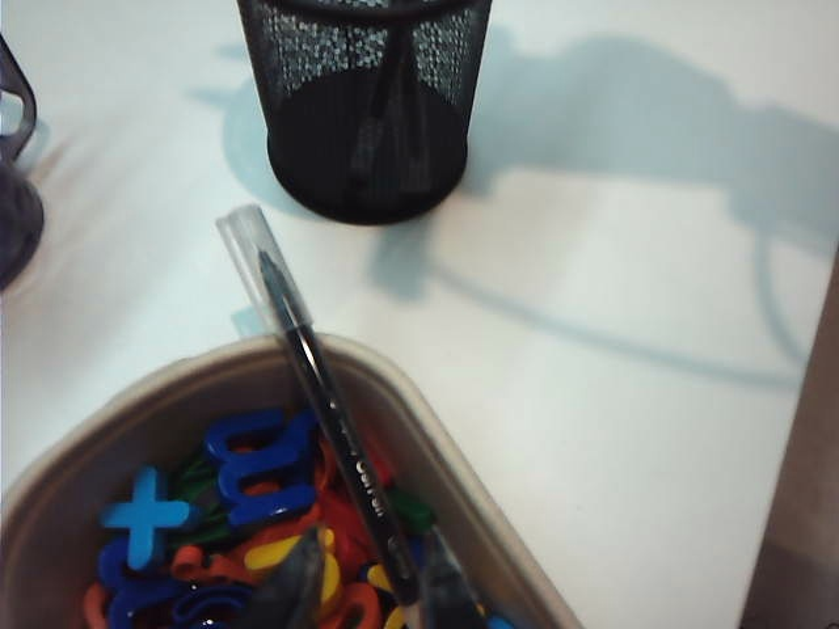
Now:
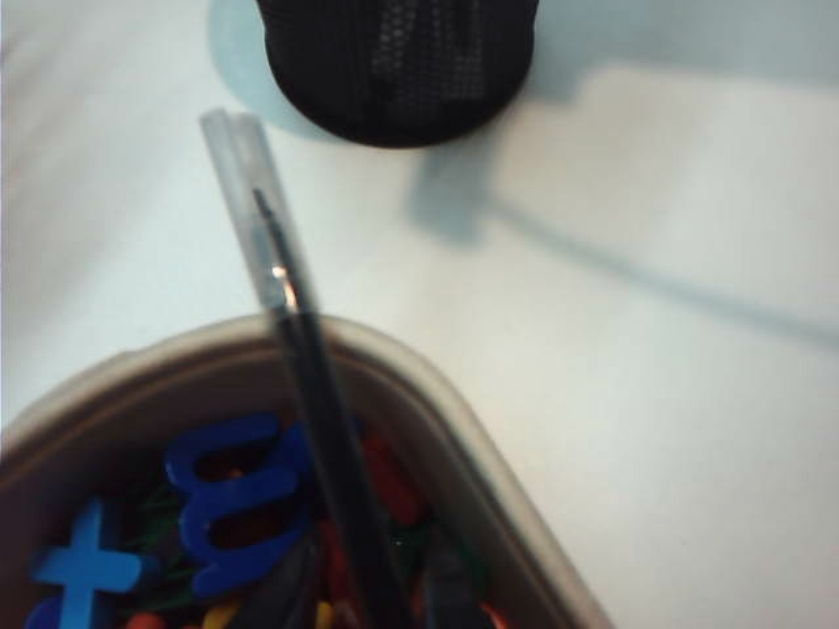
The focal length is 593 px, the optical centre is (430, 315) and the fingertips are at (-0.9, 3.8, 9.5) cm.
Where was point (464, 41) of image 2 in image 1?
[416, 152]
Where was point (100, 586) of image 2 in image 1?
[158, 524]
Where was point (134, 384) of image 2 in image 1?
[191, 379]
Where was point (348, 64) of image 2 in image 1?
[332, 166]
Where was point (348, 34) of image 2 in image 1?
[334, 146]
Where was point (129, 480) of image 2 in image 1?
[175, 456]
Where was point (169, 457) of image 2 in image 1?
[208, 436]
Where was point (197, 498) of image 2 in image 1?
[229, 464]
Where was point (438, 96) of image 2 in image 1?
[397, 188]
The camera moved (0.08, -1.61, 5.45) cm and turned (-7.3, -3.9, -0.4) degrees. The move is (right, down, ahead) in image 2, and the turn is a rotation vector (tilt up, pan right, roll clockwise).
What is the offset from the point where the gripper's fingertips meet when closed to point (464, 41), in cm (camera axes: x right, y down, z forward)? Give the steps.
Match in image 1: (416, 152)
Lens distortion: small
Corrected for the turn = (416, 152) rotated by (7.3, 3.9, 0.4) degrees = (458, 67)
Disparity in y = 67 - 41 = 26 px
Pixels from centre = 67 - 315 = -248 px
Depth = (focal length · move down - pixels from centre · move ahead) / disparity = (593 · (-1.61) - (-248) · 5.45) / 26 = (-954.73 - (-1351.6)) / 26 = 396.87 / 26 = 15.3 cm
Right of the camera = (x - centre x) · depth / focal length = (464 - 430) · 15.3 / 593 = 0.9 cm
Down from the camera = (y - centre y) · depth / focal length = (41 - 315) · 15.3 / 593 = -7.1 cm
Offset = (right, down, depth) - fingertips = (0.9, -7.1, 15.3) - (-0.9, 3.8, 9.5) = (1.8, -10.9, 5.8) cm
Would the fingertips close on that exact spot? no
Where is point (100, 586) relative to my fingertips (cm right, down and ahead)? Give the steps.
Match in image 1: (158, 524)
Lens distortion: small
Corrected for the turn = (158, 524) rotated by (7.3, 3.9, 0.4) degrees = (213, 436)
Disparity in y = 436 - 586 = -150 px
Pixels from centre = 436 - 315 = 121 px
Depth = (focal length · move down - pixels from centre · move ahead) / disparity = (593 · (-1.61) - 121 · 5.45) / (-150) = (-954.73 - 659.45) / (-150) = -1614.18 / (-150) = 10.8 cm
Right of the camera = (x - centre x) · depth / focal length = (100 - 430) · 10.8 / 593 = -6.0 cm
Down from the camera = (y - centre y) · depth / focal length = (586 - 315) · 10.8 / 593 = 4.9 cm
Offset = (right, down, depth) - fingertips = (-6.0, 4.9, 10.8) - (-0.9, 3.8, 9.5) = (-5.1, 1.1, 1.3) cm
Would the fingertips close on that exact spot? maybe
